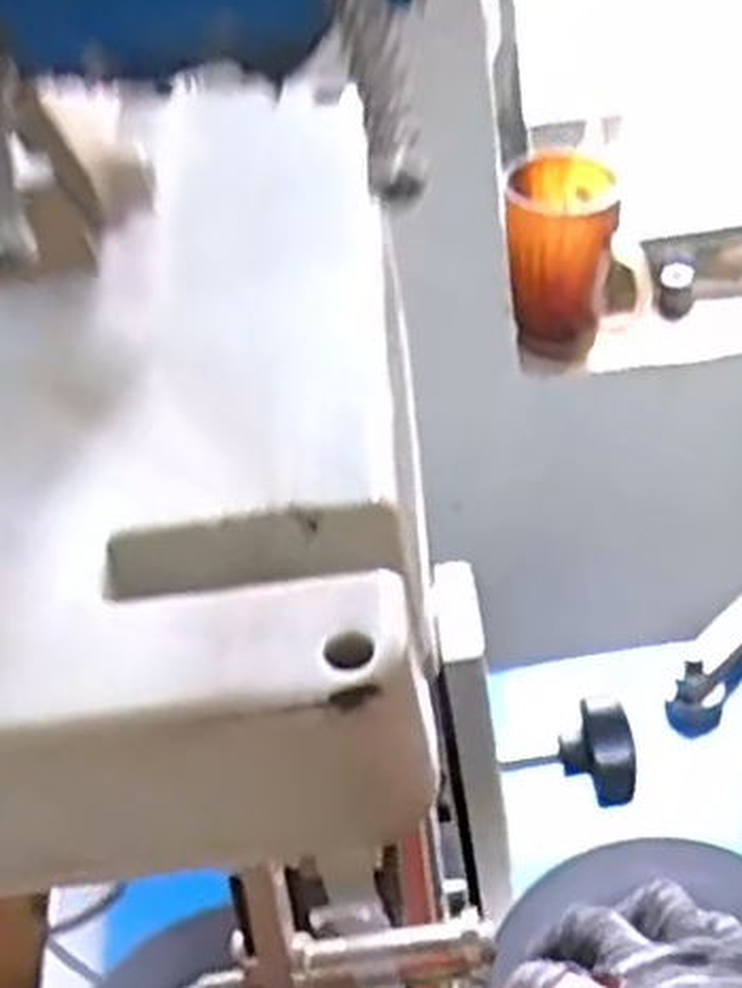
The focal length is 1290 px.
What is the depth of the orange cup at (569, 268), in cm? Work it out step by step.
Endpoints: (562, 148), (562, 363)
Real span: about 14.9 cm
Span in the image = 363 - 148 = 215 px
Distance from the camera = focal length * real span / span in the image = 1290 * 14.9 / 215 = 89.4 cm
